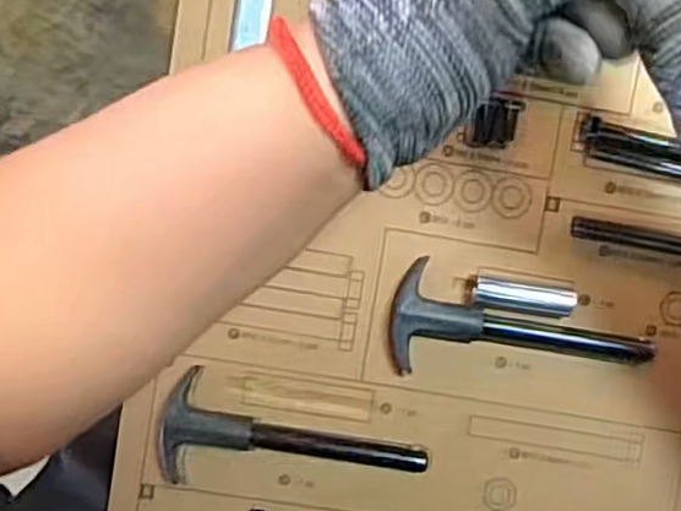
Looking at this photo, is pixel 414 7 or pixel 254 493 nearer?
pixel 414 7

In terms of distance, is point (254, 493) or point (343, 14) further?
point (254, 493)

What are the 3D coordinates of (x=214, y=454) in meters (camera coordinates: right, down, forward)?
(-0.063, 0.100, 0.403)

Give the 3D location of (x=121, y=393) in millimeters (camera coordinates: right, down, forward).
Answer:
(-79, 50, 294)

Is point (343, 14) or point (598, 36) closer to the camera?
point (343, 14)

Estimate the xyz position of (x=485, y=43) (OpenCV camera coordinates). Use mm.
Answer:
(44, -64, 247)

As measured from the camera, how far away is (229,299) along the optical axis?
0.29 metres

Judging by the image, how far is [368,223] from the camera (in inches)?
15.84

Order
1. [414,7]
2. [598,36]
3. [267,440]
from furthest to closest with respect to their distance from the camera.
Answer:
[267,440]
[598,36]
[414,7]

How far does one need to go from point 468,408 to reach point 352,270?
0.304 feet

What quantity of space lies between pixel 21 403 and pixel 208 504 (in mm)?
168

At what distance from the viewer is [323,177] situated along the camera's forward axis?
26.7 cm

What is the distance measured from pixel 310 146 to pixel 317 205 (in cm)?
2.2

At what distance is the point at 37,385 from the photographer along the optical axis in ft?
0.85

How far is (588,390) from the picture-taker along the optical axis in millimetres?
400

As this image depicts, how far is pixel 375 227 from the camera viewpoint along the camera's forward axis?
0.40 metres

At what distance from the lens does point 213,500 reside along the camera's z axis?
40.5cm

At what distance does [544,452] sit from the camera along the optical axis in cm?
40.3

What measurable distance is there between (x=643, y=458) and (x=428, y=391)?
11.8 centimetres

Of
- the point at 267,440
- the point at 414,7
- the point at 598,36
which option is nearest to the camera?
the point at 414,7

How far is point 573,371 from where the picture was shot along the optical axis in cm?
40.0
